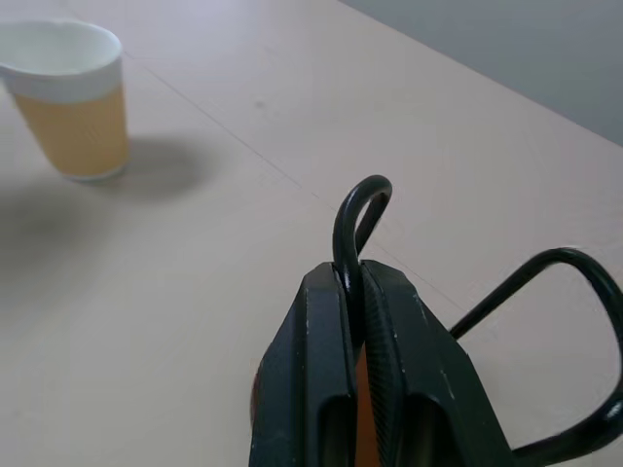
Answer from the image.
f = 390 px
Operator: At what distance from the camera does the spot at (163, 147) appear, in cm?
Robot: 32.0 cm
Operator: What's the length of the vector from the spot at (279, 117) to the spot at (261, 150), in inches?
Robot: 2.3 in
